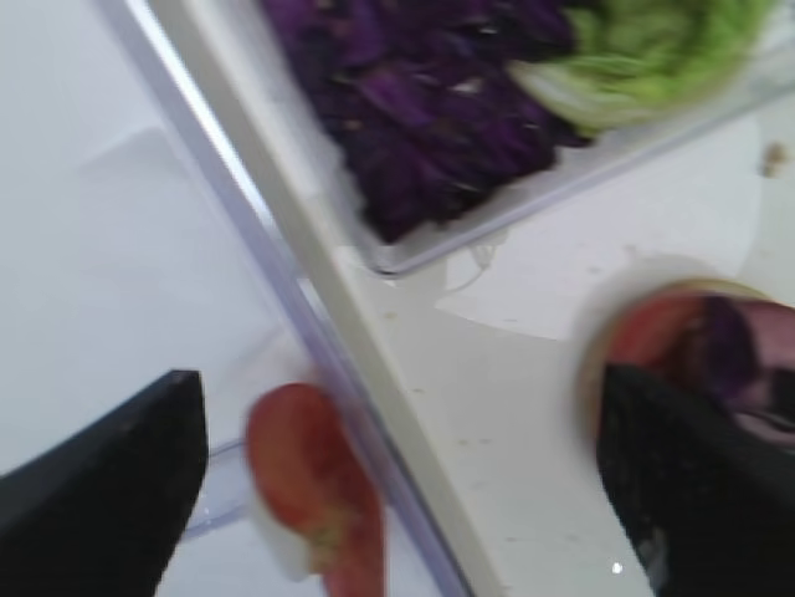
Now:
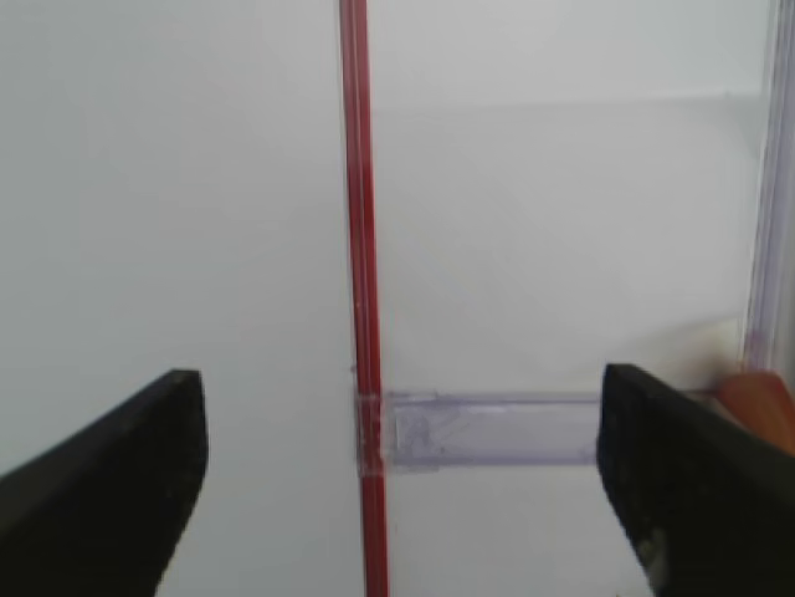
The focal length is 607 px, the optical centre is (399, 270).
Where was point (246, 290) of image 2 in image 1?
out of view
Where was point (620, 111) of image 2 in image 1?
[60, 204]
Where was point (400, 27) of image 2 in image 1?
out of view
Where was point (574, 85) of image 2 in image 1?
[7, 199]
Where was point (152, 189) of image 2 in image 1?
out of view
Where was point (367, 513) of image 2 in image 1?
out of view
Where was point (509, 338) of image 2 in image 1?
hidden
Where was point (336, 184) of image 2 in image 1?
out of view
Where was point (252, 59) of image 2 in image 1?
out of view
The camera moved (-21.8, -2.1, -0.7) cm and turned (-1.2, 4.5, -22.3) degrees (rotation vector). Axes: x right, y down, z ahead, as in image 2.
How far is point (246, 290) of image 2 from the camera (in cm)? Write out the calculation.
Same point in image 1: out of view, so can't triangulate
Depth by eye ≈ 26.6 cm
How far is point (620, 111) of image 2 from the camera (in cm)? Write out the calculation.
Same point in image 1: (60, 204)
Lens distortion: small
With the camera's turn undone = (60, 204) rotated by (1.2, -4.5, 22.3) degrees = (50, 48)
Parallax in x = 50 − 620 = -570 px
Pixels from centre = 50 − 399 = -349 px
Depth = (focal length × move right − pixels from centre × move ahead) ÷ parallax = (607 × (-21.8) − (-349) × (-0.7)) ÷ (-570) = (-13232.6 − 244.3) ÷ (-570) = -13476.9 ÷ (-570) = 23.6 cm
